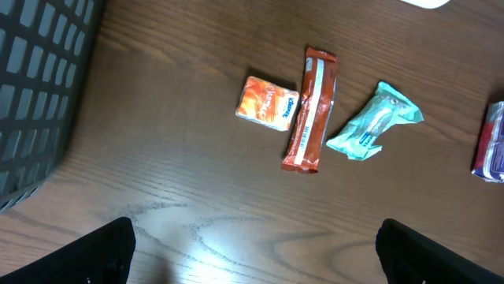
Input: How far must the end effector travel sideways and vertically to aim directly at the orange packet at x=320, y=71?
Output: 9.0 cm right / 0.7 cm up
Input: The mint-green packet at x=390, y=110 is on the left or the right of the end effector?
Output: right
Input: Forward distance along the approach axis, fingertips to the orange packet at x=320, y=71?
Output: 28.2 cm
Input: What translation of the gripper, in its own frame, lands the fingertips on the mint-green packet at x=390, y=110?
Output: 18.8 cm right / 4.1 cm down / 26.3 cm forward
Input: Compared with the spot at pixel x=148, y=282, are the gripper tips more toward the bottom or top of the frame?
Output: top
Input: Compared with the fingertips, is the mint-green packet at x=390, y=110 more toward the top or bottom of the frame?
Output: top
